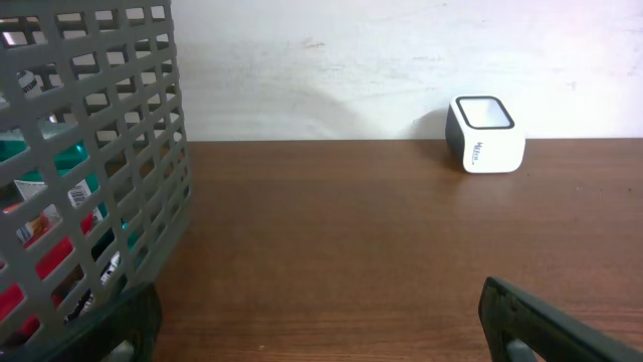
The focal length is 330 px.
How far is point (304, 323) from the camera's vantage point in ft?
0.925

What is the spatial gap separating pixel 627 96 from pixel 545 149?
0.171 metres

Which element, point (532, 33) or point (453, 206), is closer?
point (453, 206)

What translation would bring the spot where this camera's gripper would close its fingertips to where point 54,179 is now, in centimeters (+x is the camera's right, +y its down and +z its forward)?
(-14.8, -3.5, 8.4)

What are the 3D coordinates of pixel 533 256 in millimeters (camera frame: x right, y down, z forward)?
(225, 80, 345)

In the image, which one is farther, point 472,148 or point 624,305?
point 472,148

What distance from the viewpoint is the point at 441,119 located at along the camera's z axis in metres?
0.611

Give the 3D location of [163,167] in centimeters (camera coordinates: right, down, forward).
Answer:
(-15.5, -1.4, 31.6)

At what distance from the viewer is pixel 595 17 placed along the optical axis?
50.9 centimetres

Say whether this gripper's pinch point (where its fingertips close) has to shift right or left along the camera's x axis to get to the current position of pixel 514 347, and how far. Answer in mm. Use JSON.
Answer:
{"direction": "right", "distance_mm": 50}

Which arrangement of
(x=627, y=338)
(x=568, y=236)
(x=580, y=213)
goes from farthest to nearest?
(x=580, y=213) → (x=568, y=236) → (x=627, y=338)

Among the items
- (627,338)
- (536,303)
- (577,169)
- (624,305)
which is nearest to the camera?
(536,303)

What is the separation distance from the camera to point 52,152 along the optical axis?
176 mm

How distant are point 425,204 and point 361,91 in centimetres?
26.1

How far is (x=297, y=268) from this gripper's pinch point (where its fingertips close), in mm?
251

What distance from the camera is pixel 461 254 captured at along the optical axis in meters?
0.351

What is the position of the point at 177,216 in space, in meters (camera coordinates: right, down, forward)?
(-0.161, 0.038, 0.361)

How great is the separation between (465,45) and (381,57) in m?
0.141

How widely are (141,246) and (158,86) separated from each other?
14.0cm

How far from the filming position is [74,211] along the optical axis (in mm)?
197

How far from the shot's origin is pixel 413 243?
0.367 metres

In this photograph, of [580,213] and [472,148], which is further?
[472,148]

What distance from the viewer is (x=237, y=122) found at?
0.640 metres

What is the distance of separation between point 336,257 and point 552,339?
290mm

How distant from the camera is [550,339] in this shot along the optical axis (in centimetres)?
6.8

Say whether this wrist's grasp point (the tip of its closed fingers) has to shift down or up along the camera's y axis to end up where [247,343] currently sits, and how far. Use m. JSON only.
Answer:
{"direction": "down", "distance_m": 0.099}

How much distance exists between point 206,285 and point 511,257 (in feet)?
1.043
